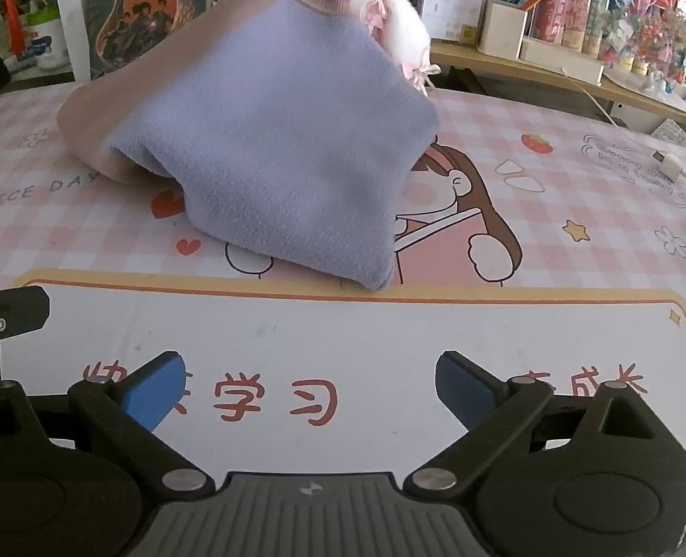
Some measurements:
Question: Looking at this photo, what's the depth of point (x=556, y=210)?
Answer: about 32.4 cm

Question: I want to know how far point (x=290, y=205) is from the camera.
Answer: about 24.1 cm

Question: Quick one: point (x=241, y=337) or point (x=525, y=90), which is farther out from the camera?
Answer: point (x=525, y=90)

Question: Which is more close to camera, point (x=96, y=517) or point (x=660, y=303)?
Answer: point (x=96, y=517)

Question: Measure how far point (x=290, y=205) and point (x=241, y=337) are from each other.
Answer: about 8.0 cm

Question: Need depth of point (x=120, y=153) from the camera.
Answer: about 24.2 cm

